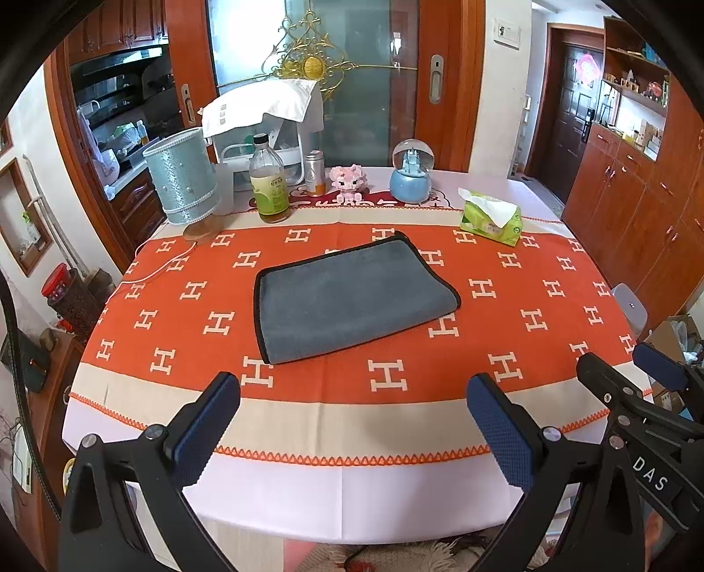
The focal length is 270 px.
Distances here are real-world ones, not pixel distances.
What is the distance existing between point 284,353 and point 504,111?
897 millimetres

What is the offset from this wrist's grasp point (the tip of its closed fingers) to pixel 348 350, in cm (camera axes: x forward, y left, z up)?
(23.5, 0.2, -3.7)

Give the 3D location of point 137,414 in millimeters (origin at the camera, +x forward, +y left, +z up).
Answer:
(286, 322, -176)

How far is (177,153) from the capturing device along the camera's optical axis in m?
0.373

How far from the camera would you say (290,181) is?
0.681 metres

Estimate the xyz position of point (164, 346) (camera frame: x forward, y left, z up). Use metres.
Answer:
(0.368, 0.308, -0.080)

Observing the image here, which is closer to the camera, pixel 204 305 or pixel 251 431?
pixel 251 431

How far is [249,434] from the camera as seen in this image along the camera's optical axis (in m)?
0.287

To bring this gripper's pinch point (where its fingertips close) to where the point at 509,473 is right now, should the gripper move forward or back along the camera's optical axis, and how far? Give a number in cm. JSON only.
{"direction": "back", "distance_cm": 6.4}

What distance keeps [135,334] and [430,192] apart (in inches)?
29.61

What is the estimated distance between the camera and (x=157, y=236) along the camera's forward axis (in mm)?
586

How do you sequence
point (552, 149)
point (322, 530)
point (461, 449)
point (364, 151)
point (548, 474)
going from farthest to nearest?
point (552, 149)
point (364, 151)
point (461, 449)
point (322, 530)
point (548, 474)

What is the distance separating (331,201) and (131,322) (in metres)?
0.525

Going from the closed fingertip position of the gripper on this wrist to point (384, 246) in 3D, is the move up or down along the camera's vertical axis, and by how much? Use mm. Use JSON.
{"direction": "up", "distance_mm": 129}

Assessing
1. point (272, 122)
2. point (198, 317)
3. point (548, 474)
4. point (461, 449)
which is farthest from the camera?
point (272, 122)

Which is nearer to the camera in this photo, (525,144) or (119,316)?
(119,316)

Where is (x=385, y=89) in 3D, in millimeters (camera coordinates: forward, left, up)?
(628, -105, 621)

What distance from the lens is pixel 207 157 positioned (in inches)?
17.77

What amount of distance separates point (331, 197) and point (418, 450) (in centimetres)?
57.7

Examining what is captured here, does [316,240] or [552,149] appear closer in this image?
[316,240]

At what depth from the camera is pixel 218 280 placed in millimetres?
462

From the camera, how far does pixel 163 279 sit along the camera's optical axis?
47.2 centimetres

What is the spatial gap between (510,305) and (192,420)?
1.537ft

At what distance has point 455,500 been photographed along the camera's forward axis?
0.748ft

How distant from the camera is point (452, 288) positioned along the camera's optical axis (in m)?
0.394

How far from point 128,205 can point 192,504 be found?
63.42 inches

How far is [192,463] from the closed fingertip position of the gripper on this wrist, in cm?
8.5
